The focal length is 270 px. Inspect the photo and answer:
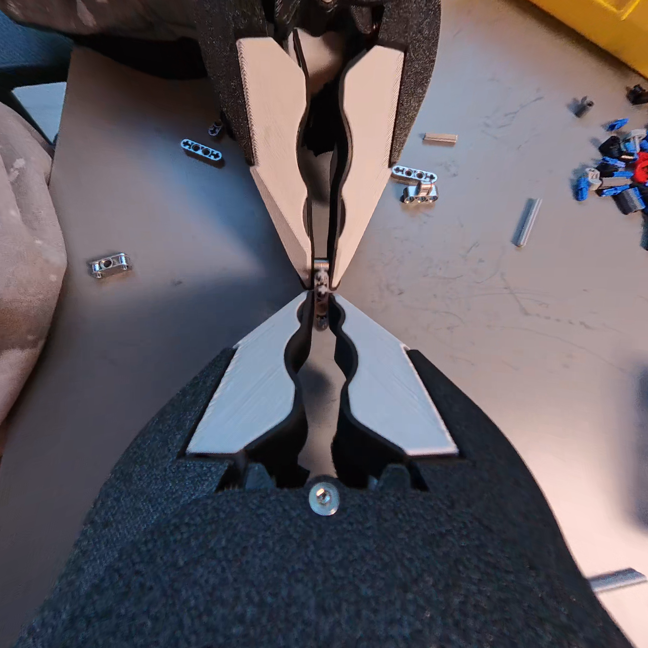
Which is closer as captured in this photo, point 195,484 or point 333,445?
point 195,484

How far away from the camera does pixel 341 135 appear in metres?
0.125

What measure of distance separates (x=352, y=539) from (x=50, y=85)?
1.426 feet

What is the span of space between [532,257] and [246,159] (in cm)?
18.5

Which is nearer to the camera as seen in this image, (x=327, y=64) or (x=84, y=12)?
(x=327, y=64)

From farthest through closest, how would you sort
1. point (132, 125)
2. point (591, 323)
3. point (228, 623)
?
point (132, 125) → point (591, 323) → point (228, 623)

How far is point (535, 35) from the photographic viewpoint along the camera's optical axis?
22.6 cm

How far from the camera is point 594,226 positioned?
186 mm

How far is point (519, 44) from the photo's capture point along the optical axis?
0.732 feet

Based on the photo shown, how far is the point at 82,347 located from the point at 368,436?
18.2cm

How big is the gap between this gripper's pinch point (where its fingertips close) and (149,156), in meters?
0.168

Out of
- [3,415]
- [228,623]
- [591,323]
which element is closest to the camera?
[228,623]

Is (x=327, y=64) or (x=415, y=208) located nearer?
(x=327, y=64)

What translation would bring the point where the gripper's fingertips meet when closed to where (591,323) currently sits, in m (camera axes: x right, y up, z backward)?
(0.167, -0.014, -0.018)

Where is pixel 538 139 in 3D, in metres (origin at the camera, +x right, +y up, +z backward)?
(0.160, 0.137, -0.202)

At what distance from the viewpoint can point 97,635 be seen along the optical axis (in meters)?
0.037

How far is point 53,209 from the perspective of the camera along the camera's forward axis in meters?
0.177

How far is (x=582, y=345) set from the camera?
0.167 meters

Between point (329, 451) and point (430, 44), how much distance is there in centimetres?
19.2

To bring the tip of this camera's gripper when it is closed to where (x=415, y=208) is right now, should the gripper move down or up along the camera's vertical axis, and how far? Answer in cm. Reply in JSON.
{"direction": "up", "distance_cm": 6.5}

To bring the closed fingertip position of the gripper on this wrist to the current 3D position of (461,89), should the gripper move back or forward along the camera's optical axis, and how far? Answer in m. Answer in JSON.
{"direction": "forward", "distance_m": 0.059}

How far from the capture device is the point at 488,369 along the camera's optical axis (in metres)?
0.163

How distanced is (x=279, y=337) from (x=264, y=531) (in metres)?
0.063

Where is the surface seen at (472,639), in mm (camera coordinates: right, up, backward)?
(20, -43, -37)

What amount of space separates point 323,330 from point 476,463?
0.355 ft

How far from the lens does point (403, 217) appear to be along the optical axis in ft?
0.611

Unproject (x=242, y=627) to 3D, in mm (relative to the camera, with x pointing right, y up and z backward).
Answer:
(-11, -42, -38)
